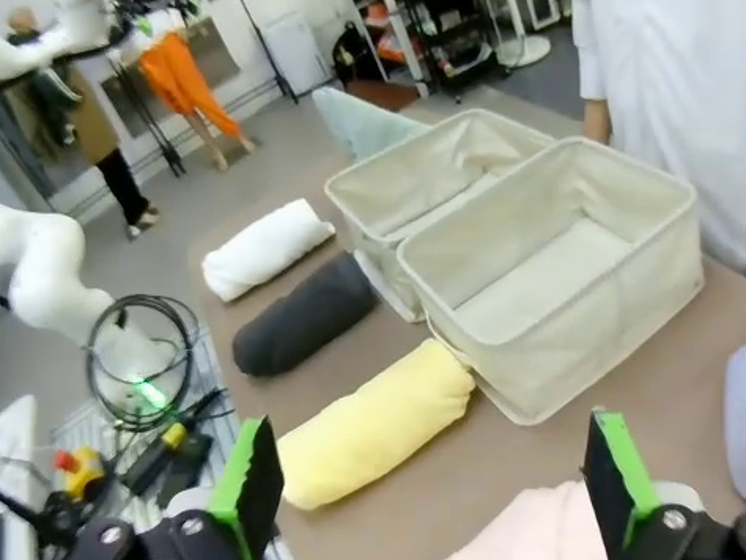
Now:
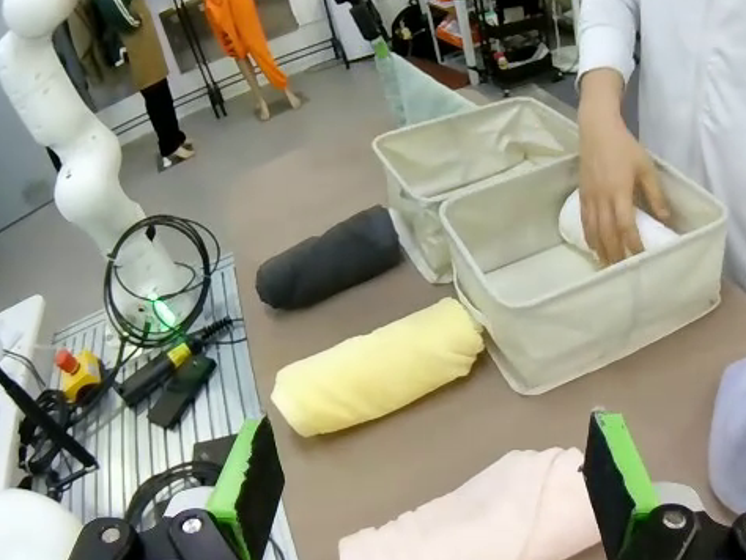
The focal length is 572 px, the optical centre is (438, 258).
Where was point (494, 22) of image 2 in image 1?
[433, 31]
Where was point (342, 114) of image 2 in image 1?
[299, 150]
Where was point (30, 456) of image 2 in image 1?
out of view
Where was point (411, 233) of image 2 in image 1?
[381, 273]
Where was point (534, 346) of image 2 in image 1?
[525, 378]
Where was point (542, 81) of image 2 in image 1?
[491, 79]
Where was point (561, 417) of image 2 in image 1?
[566, 442]
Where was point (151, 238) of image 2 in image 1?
[122, 324]
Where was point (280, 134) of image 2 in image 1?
[243, 182]
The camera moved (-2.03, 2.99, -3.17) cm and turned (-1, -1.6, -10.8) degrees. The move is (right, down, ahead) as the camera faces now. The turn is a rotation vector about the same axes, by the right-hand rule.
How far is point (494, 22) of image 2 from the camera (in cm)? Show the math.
In image 1: (433, 31)
Lens distortion: too large to triangulate
Estimated depth ≈ 300.7 cm
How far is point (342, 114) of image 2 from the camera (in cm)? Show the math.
In image 1: (299, 150)
Lens distortion: small
With the camera's turn undone = (299, 150) rotated by (1, 1.6, 10.8) degrees = (339, 118)
Shift in y = 118 − 114 = 4 px, too small to triangulate
Estimated depth ≈ 345.2 cm
